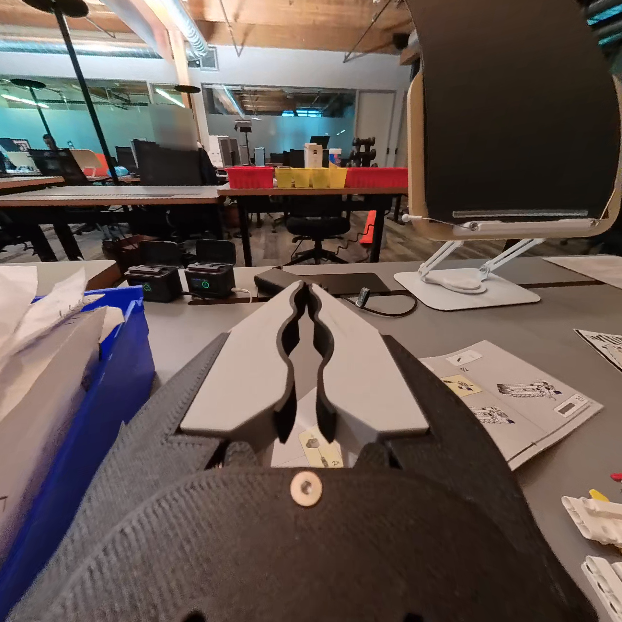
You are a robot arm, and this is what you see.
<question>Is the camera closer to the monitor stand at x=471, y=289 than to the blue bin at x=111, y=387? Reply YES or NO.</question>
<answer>NO</answer>
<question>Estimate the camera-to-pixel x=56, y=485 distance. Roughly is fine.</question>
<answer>0.11 m</answer>
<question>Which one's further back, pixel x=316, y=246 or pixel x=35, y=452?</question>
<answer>pixel x=316, y=246</answer>
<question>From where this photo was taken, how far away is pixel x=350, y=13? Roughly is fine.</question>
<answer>4.84 m</answer>
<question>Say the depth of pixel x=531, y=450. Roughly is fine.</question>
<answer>0.21 m</answer>
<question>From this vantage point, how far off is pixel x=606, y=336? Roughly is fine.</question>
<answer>0.38 m</answer>
